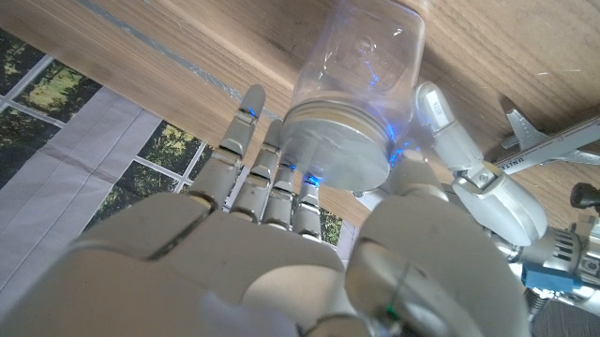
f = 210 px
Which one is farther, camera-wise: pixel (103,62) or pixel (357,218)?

Pixel (357,218).

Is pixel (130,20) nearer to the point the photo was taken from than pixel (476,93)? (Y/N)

N.

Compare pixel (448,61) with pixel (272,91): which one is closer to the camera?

Pixel (448,61).

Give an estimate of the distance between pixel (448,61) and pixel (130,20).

Approx. 0.401m.

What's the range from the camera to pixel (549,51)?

Approx. 0.159m.

